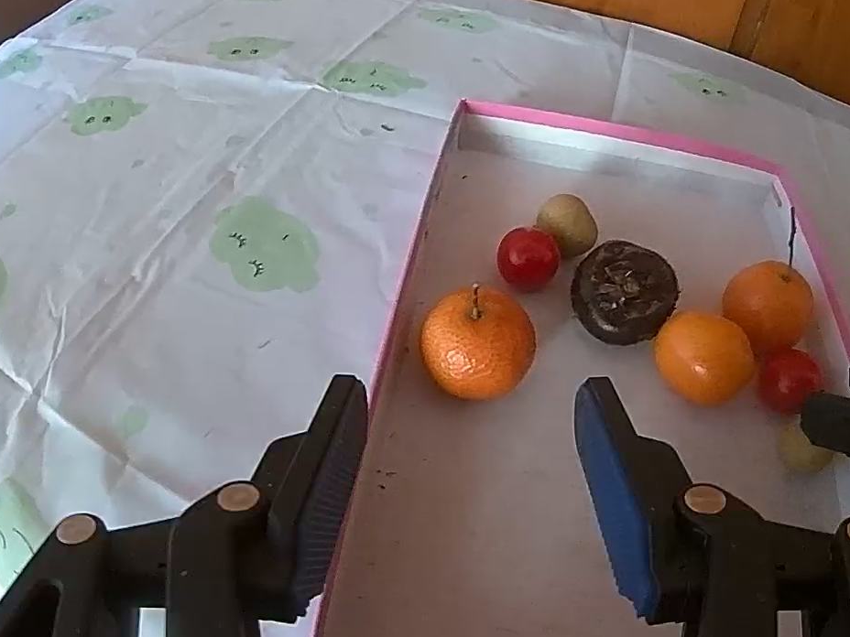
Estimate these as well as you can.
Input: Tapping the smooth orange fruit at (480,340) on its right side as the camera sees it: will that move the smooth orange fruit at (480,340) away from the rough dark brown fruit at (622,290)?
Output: yes
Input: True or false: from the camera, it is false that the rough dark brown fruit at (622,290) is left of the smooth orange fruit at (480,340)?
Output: true
